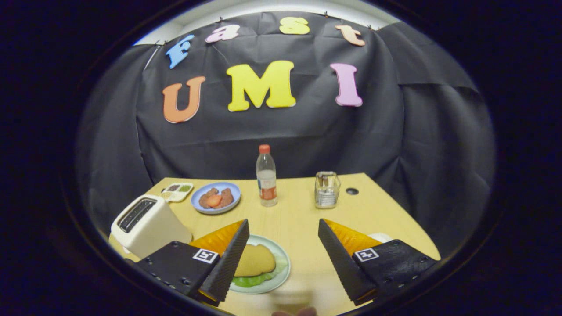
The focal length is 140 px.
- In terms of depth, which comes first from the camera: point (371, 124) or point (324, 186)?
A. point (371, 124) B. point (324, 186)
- B. point (324, 186)
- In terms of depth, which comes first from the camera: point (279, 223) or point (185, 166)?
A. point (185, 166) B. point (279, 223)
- B. point (279, 223)
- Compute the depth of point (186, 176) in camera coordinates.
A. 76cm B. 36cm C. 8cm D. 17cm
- A. 76cm
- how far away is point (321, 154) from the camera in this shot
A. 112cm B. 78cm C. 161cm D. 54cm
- B. 78cm
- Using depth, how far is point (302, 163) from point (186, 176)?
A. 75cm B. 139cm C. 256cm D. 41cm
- A. 75cm
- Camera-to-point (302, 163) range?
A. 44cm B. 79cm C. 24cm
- B. 79cm
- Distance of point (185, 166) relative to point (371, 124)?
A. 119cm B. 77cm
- A. 119cm
